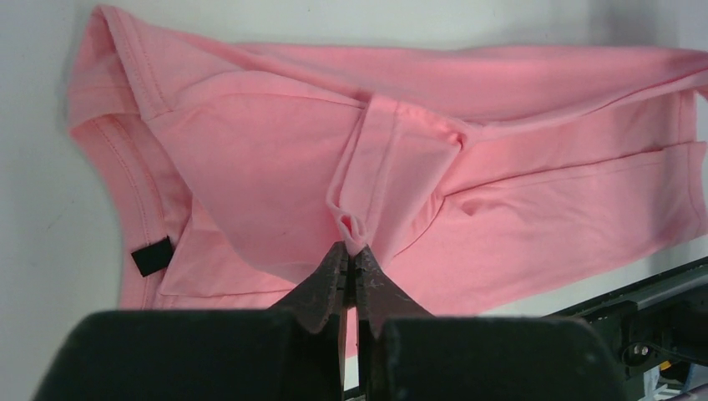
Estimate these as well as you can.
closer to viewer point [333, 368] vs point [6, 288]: point [333, 368]
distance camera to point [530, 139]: 32.7 cm
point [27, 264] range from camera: 18.9 cm
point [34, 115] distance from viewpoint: 18.6 cm
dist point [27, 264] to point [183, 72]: 13.1 cm
